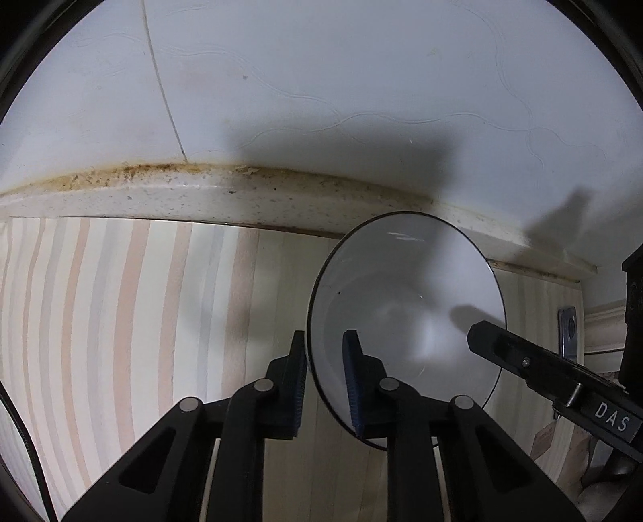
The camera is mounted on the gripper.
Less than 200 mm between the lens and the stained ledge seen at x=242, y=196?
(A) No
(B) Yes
(B) Yes
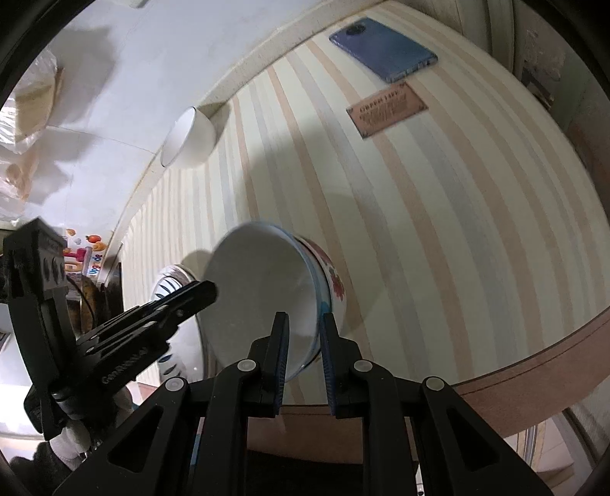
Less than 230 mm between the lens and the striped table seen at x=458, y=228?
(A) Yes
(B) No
(A) Yes
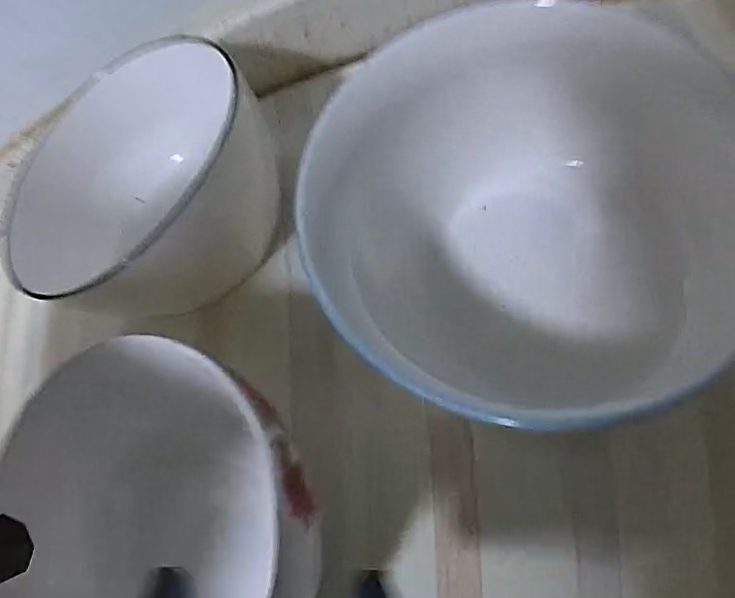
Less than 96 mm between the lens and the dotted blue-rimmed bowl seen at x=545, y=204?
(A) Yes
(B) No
(B) No
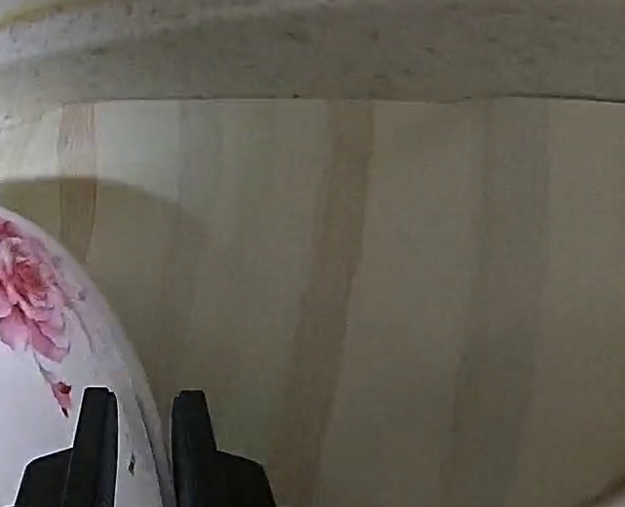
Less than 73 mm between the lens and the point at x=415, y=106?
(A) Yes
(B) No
(B) No
